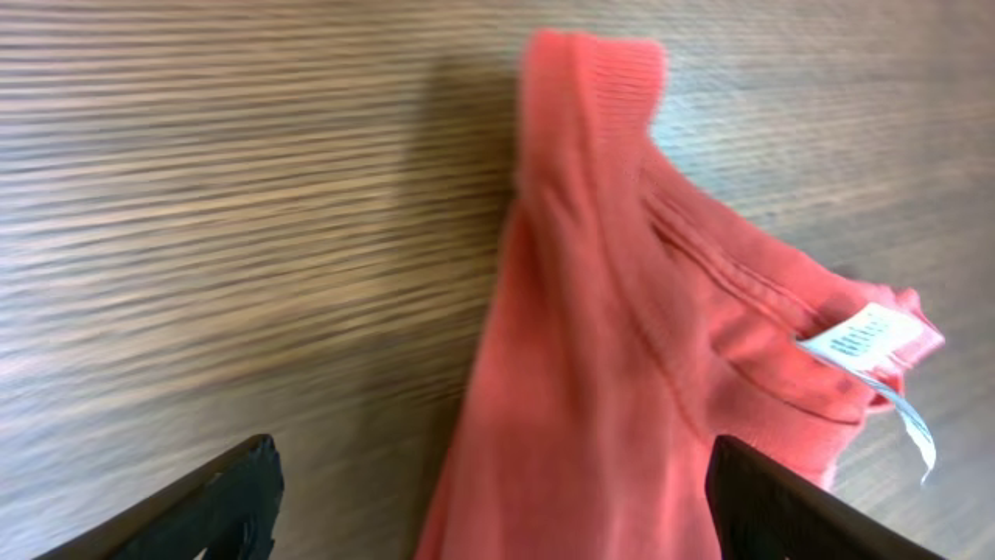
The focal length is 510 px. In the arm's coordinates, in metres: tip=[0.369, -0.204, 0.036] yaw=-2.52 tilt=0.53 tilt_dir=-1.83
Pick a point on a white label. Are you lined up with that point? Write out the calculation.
White label: pixel (858, 344)
Spot straight below the gripper: (422, 382)
Gap right in the image ≈ 0.156 m
Gap up in the image ≈ 0.001 m
Image right, in the arm's axes = (cos(yaw), sin(yaw)) = (cos(-2.52), sin(-2.52)) = (-0.813, -0.582)
Image up, in the arm's axes = (-sin(yaw), cos(yaw)) = (0.582, -0.813)
Move = gap right × image right + gap up × image up = 0.156 × (-0.813, -0.582) + 0.001 × (0.582, -0.813) = (-0.126, -0.092) m
Goal = tip + move = (0.369, -0.204) + (-0.126, -0.092) = (0.243, -0.296) m
Distance to move = √((-0.126)² + (-0.092)²) = 0.156 m
Lined up (within 0.02 m)? 0.156 ≥ 0.02, so no
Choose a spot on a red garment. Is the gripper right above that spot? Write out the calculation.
Red garment: pixel (641, 358)
Spot straight below the gripper: (422, 382)
Gap right in the image ≈ 0.059 m
Gap up in the image ≈ 0.006 m
Image right, in the arm's axes = (cos(yaw), sin(yaw)) = (cos(-2.52), sin(-2.52)) = (-0.813, -0.582)
Image up, in the arm's axes = (-sin(yaw), cos(yaw)) = (0.582, -0.813)
Move = gap right × image right + gap up × image up = 0.059 × (-0.813, -0.582) + 0.006 × (0.582, -0.813) = (-0.044, -0.039) m
Goal = tip + move = (0.369, -0.204) + (-0.044, -0.039) = (0.325, -0.243) m
Distance to move = √((-0.044)² + (-0.039)²) = 0.059 m
Lined up (within 0.02 m)? 0.059 ≥ 0.02, so no
